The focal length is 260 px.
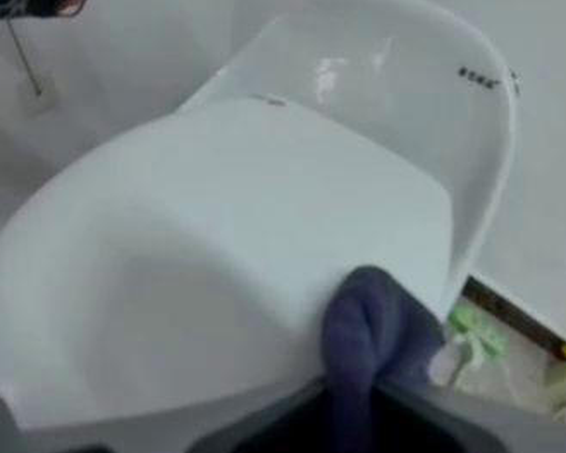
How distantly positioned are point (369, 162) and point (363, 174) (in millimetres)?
24

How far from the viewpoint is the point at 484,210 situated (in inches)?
8.38

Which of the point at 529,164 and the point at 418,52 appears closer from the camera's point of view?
the point at 418,52

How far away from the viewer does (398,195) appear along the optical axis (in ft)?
0.76

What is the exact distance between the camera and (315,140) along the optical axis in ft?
0.89

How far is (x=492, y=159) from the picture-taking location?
22.2cm

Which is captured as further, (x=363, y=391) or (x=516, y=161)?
(x=516, y=161)

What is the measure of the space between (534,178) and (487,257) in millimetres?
255

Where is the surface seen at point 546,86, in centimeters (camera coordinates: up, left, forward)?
(30.0, -49.2, 31.9)

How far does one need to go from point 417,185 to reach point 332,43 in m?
0.23

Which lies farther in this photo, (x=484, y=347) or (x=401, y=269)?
(x=484, y=347)

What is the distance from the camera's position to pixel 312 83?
1.107 ft

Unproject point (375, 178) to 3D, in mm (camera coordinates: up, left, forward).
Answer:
(49, -89, 243)

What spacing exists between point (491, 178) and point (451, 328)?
548mm

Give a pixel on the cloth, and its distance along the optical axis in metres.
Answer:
(353, 384), 0.090 metres

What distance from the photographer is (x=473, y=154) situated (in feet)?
0.79

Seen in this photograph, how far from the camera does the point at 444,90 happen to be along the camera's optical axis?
25.7 centimetres

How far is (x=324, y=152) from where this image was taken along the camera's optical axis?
260 millimetres

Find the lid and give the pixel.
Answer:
(191, 267)
